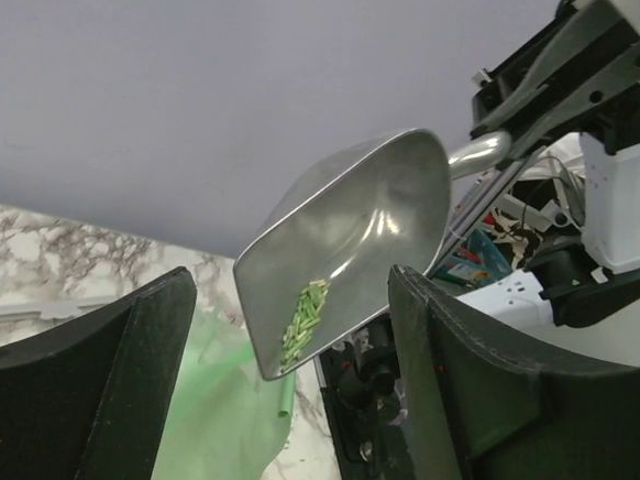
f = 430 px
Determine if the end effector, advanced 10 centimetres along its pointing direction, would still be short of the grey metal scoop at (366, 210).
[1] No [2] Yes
1
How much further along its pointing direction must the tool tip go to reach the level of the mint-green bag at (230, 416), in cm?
0.6 centimetres.
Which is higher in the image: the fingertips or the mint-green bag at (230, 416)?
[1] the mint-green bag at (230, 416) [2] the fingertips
2
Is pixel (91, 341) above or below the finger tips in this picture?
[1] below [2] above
1
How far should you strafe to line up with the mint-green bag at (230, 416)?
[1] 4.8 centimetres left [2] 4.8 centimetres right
1
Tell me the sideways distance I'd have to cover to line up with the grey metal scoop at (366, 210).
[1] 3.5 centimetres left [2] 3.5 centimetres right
2
